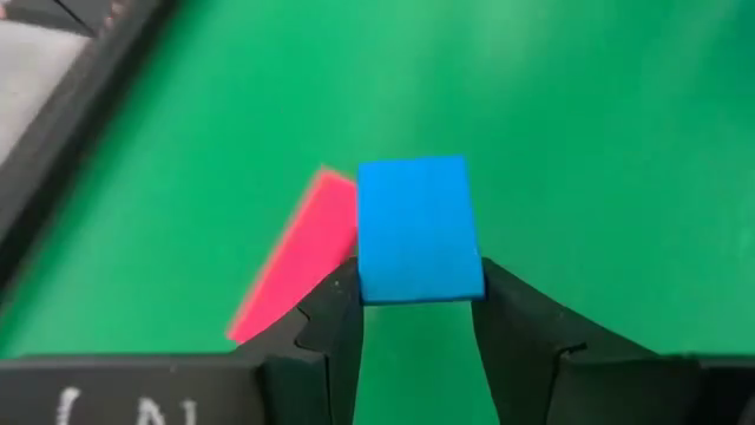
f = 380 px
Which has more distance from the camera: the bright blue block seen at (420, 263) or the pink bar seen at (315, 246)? My answer is the pink bar.
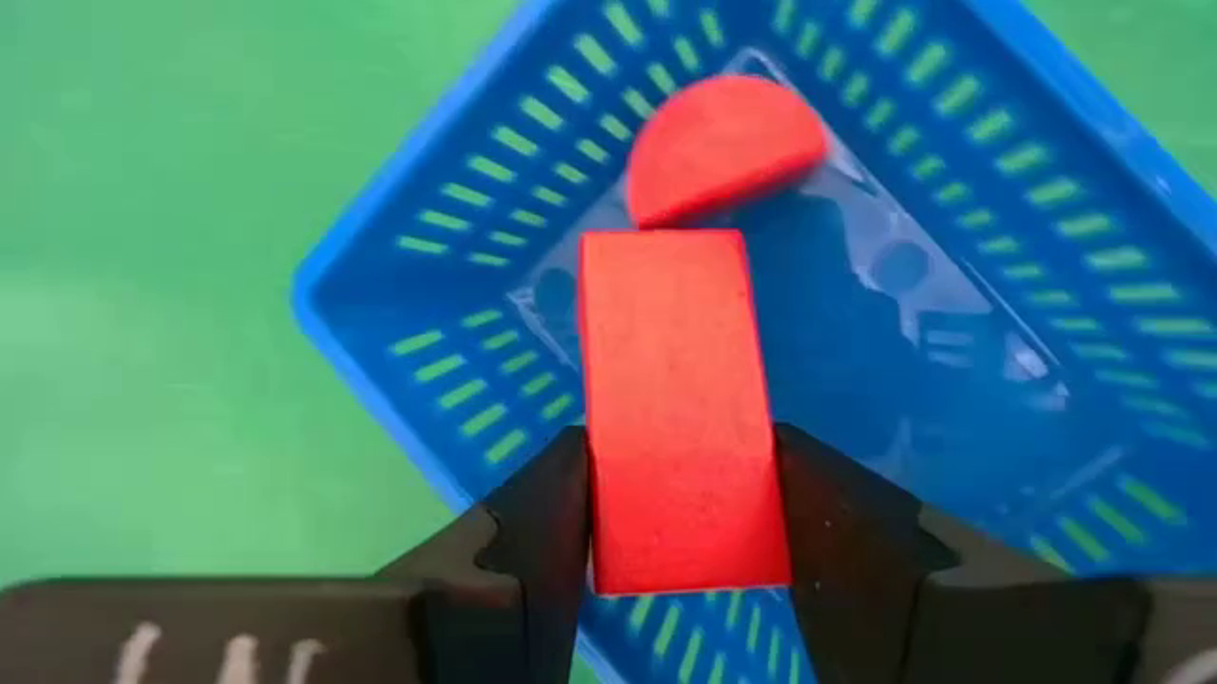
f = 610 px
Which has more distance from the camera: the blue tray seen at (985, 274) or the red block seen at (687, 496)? My answer is the blue tray.
